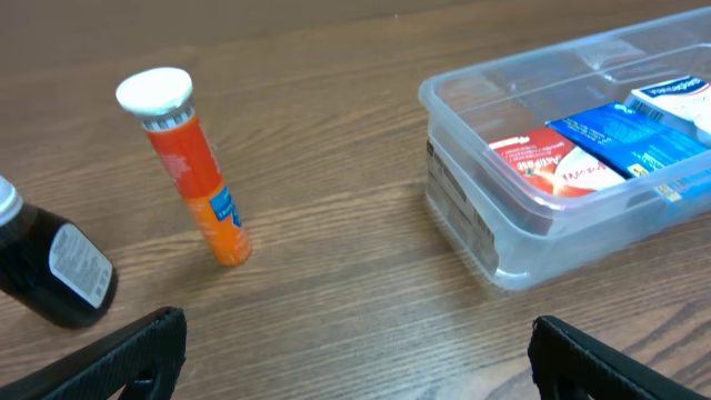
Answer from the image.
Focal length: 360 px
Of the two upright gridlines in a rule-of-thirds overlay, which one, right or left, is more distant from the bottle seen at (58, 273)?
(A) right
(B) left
(A)

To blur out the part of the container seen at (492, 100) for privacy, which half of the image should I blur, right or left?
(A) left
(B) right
(B)

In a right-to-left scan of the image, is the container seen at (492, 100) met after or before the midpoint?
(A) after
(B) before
(B)

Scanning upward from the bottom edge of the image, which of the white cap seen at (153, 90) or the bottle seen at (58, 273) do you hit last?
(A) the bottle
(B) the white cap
(B)

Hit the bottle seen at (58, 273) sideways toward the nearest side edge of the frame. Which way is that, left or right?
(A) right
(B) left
(B)

